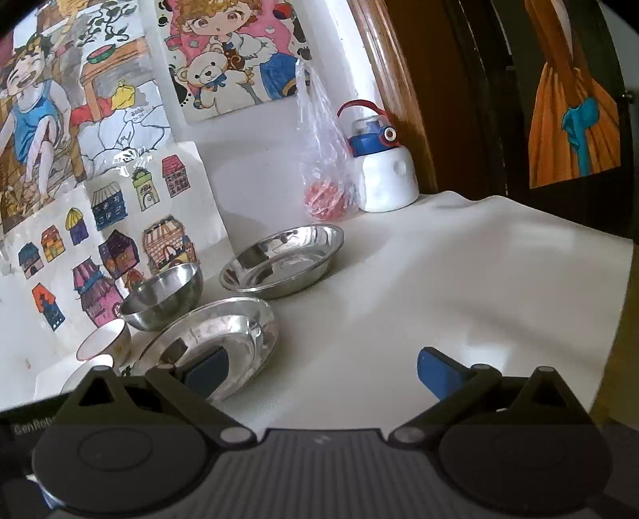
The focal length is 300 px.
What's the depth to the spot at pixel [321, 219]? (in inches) 19.4in.
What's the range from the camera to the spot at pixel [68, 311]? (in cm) 35.0cm.
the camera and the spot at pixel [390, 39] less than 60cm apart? Yes.
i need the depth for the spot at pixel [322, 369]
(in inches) 8.6in.
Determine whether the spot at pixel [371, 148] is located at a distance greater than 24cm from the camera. Yes.
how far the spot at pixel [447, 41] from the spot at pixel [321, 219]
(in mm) 477mm.
